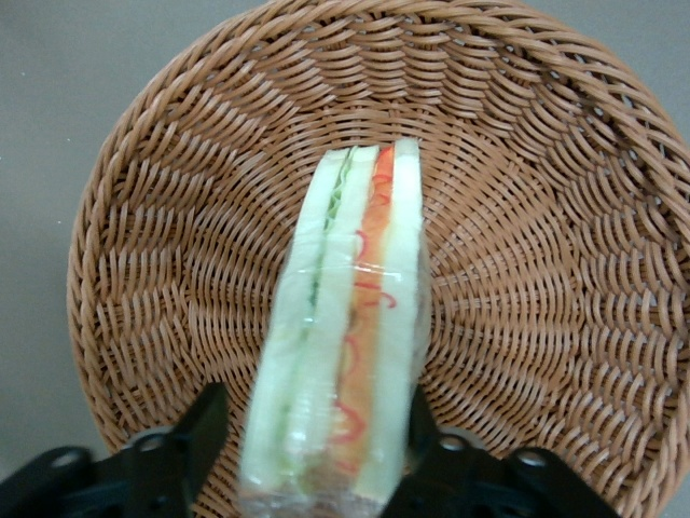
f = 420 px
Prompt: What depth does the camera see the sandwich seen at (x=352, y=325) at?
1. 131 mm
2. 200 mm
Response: 1. 131 mm

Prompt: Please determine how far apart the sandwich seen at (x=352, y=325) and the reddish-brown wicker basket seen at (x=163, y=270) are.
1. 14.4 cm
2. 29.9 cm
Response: 1. 14.4 cm

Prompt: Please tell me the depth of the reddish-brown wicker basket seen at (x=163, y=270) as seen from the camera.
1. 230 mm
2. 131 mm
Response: 1. 230 mm

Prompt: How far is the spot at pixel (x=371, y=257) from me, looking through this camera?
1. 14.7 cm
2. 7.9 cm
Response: 1. 14.7 cm

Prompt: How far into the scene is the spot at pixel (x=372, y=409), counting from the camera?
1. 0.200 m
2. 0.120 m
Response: 2. 0.120 m

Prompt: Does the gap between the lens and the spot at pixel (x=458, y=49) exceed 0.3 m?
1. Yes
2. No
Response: 2. No

